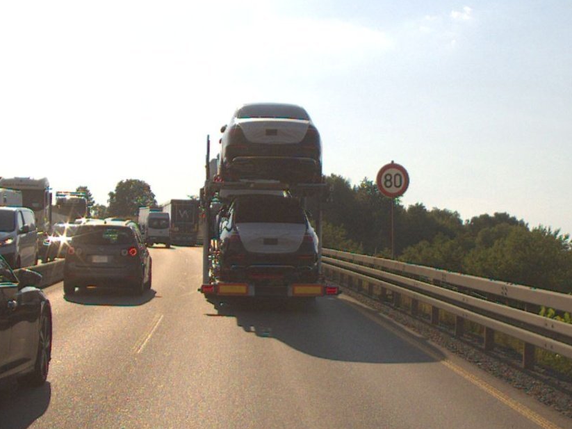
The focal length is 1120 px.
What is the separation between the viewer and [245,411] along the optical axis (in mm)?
9414

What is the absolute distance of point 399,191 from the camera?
2516 centimetres

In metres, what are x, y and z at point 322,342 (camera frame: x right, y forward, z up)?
(0.49, 15.32, -1.66)

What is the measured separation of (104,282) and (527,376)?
1323cm

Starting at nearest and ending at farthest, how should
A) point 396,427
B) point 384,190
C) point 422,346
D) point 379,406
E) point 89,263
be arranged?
point 396,427, point 379,406, point 422,346, point 89,263, point 384,190

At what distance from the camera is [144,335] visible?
1559 centimetres

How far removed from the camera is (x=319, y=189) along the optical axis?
2339cm

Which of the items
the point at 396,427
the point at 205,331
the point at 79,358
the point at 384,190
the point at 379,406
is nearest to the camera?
the point at 396,427

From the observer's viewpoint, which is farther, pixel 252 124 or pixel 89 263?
pixel 89 263

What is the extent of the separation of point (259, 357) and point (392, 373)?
1836 millimetres

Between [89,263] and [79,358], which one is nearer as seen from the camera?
[79,358]

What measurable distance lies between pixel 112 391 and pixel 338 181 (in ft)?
37.2

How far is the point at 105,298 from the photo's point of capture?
23.1 m

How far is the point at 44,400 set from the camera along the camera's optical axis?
383 inches

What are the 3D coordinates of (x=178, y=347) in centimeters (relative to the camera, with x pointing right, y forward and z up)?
(-138, 1430, -161)

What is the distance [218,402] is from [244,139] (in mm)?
10423

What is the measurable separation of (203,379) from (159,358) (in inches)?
68.8

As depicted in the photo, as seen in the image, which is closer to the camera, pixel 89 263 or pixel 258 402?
pixel 258 402

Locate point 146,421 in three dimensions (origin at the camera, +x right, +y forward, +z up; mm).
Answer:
(-1100, 8819, -1547)

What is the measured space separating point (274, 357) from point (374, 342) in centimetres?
244

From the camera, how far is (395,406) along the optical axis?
389 inches

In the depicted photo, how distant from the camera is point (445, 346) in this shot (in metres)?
14.9

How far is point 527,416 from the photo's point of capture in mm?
9393
